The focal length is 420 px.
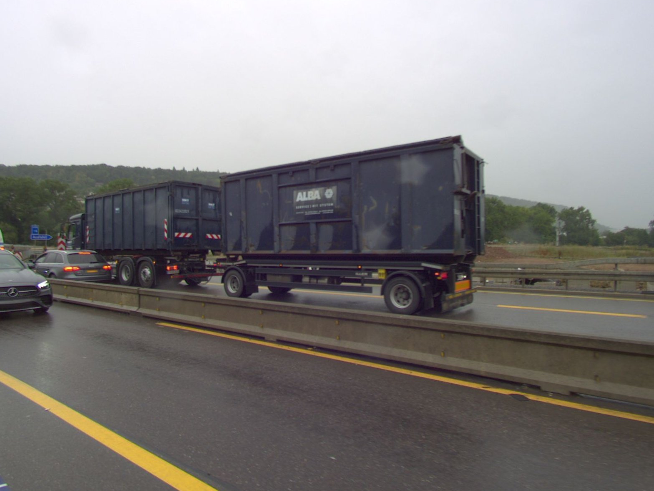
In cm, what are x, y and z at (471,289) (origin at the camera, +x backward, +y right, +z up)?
(-849, 283, -85)

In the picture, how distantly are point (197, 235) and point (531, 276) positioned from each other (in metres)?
11.7

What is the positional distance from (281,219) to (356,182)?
7.94 feet

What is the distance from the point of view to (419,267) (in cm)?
927

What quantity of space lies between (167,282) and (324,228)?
6822mm

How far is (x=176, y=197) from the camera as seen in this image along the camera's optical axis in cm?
1391

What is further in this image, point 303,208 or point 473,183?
point 303,208

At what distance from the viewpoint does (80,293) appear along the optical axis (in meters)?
10.5

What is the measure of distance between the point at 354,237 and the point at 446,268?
2253 millimetres

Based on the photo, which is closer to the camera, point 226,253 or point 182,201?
point 182,201

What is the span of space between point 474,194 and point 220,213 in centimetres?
933

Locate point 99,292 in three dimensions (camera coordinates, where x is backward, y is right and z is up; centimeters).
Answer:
(-985, -559, -112)

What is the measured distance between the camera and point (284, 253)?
1129 cm

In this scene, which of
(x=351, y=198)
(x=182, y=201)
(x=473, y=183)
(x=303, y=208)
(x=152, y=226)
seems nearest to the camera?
(x=473, y=183)

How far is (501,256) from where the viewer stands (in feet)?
29.5

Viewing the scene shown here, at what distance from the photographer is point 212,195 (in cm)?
1454

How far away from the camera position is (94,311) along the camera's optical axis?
9714 mm

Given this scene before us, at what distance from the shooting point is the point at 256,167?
457 inches

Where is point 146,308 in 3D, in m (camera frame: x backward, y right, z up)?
(-8.71, -3.91, -1.31)

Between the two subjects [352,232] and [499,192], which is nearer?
[499,192]

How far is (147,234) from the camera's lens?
48.9 ft

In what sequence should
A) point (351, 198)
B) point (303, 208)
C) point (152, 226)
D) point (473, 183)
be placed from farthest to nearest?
1. point (152, 226)
2. point (303, 208)
3. point (351, 198)
4. point (473, 183)

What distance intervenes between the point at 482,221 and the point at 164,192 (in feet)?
35.2
